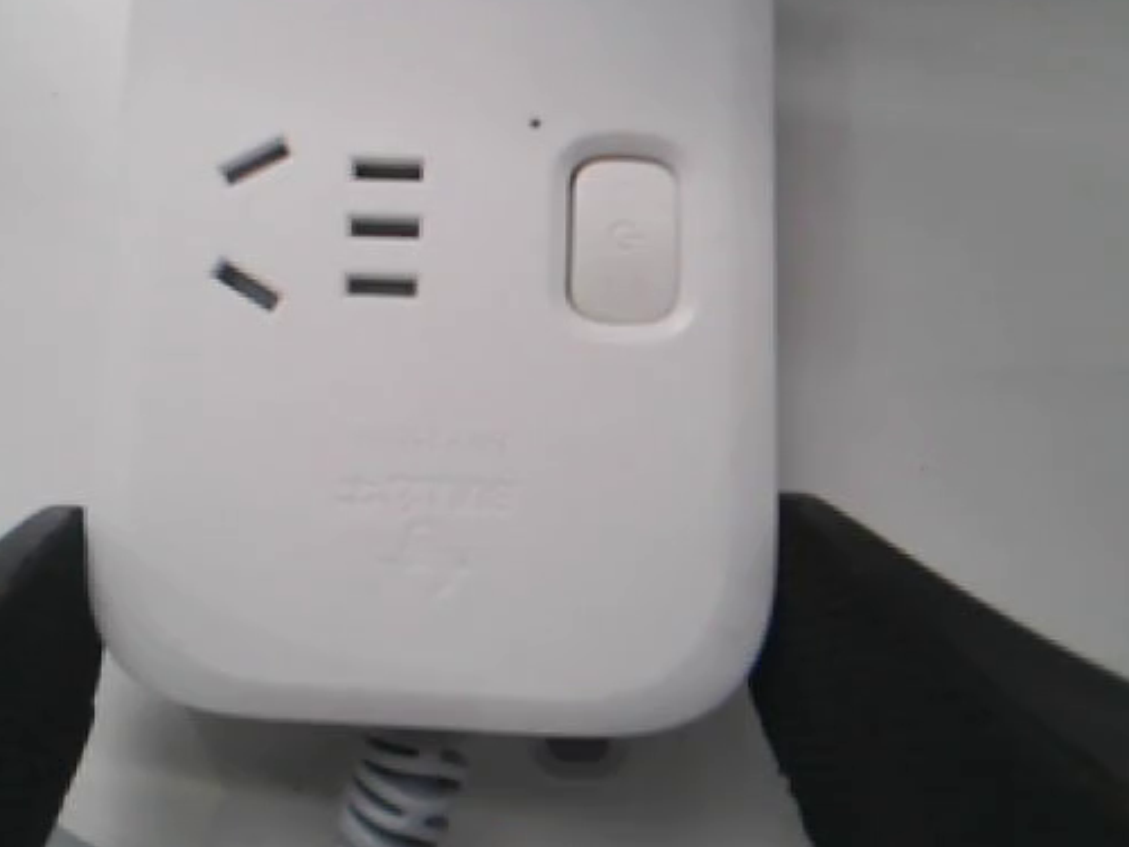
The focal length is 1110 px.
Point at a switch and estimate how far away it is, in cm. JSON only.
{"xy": [623, 199], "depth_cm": 11.4}
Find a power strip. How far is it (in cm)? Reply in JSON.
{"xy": [436, 438], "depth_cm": 11.0}
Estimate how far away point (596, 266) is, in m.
0.11
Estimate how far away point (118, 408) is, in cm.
11.3
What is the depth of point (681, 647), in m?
0.10
